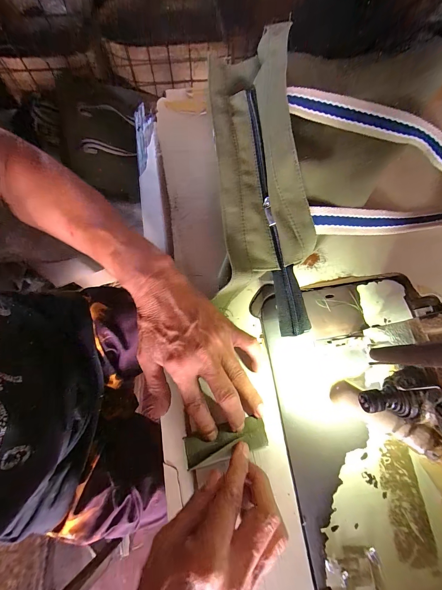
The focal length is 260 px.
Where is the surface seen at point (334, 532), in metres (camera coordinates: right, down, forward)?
(0.106, 0.222, 0.244)

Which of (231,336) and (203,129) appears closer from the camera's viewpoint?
(231,336)

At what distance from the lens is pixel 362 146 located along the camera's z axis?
0.995 ft

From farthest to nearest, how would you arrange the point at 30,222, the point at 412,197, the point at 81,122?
the point at 81,122 → the point at 412,197 → the point at 30,222

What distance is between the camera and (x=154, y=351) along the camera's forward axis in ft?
0.78

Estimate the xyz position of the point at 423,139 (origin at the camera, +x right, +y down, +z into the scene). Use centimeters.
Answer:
(23.9, -18.3, 30.7)

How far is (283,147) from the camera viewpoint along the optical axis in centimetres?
26.3

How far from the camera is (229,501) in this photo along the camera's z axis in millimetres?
199

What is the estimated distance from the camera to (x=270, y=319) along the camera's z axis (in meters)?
0.29

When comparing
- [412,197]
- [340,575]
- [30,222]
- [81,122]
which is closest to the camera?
[340,575]

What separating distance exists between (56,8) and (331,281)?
3.126ft

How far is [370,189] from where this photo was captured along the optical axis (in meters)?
0.31

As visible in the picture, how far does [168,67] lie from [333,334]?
3.005 feet

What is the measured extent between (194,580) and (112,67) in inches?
44.80

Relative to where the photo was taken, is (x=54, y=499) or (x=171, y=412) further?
(x=54, y=499)

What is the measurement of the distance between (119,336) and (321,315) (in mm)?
318

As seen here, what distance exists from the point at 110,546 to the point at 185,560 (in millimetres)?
824

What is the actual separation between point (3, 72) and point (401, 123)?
1049 mm

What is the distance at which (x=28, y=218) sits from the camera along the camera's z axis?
28.2 centimetres

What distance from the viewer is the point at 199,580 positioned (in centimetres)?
16.7

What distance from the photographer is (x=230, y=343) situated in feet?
0.81

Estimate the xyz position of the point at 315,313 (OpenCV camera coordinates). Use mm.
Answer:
(106, 21, 294)

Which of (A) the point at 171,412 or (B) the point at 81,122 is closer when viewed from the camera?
(A) the point at 171,412
